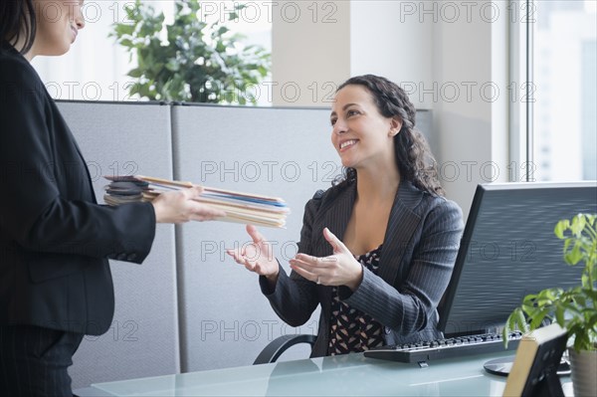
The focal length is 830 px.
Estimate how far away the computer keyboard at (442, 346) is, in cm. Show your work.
Edge pixels: (365, 357), (522, 335)
Actual size ≈ 36.7 cm
Size in the image = √((522 − 365)² + (357 − 335)²) = 159 px
Distance from the camera = focal length × actual size ÷ size in the image = 830 × 36.7 ÷ 159 = 191.6 cm
